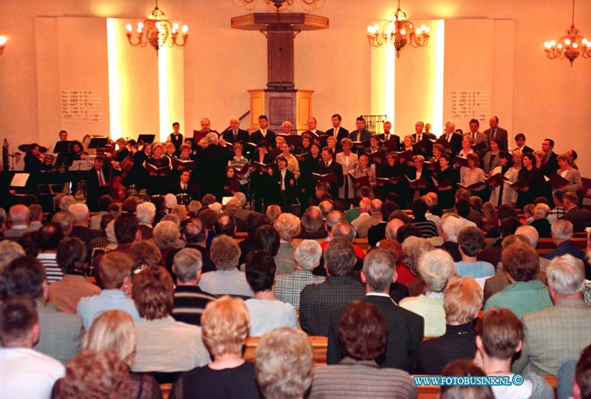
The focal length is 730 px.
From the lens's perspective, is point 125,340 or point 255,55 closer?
point 125,340

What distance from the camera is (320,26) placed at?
14453 mm

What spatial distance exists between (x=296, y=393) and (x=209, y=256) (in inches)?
133

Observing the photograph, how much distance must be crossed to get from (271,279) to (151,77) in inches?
485

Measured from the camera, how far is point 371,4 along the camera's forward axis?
52.9 ft

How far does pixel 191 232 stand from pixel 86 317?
1.86 meters

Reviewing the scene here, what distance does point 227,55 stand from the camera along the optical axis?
642 inches

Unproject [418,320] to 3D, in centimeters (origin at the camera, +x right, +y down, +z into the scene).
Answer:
(61, 60, 363)

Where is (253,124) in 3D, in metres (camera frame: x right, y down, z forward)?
(-0.84, -1.51, 14.70)

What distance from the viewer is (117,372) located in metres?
2.35

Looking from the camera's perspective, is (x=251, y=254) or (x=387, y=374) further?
(x=251, y=254)

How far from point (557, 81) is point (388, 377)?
50.5ft

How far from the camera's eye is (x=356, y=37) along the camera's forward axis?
1630 cm

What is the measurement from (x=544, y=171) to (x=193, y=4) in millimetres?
8439

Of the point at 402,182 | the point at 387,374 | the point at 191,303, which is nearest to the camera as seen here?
the point at 387,374

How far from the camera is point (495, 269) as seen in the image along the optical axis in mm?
5734

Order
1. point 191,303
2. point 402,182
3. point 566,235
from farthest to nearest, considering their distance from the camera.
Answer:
1. point 402,182
2. point 566,235
3. point 191,303

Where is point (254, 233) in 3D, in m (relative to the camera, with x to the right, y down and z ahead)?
(-0.35, 0.30, 6.31)

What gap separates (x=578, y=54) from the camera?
14.8 meters

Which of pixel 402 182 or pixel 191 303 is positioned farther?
pixel 402 182

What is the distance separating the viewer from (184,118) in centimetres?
1630

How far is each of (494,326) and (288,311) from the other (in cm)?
142

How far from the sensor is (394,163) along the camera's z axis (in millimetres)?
11672
